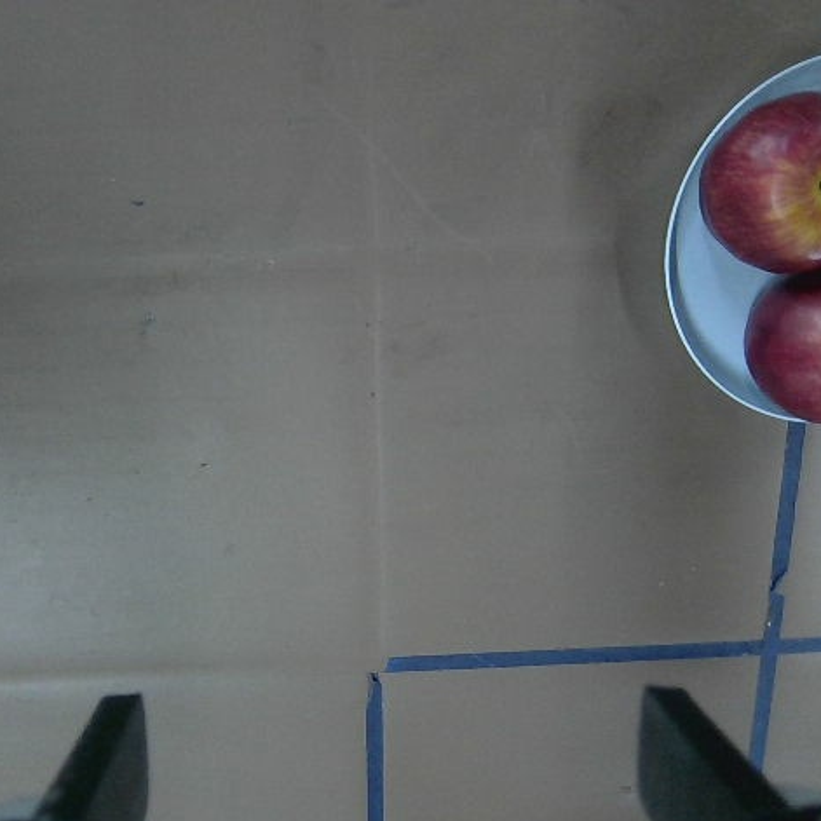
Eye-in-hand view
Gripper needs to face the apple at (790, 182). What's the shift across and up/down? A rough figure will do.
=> 18cm right / 14cm up.
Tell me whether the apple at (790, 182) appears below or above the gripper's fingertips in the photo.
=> Above.
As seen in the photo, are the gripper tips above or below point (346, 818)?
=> Above.
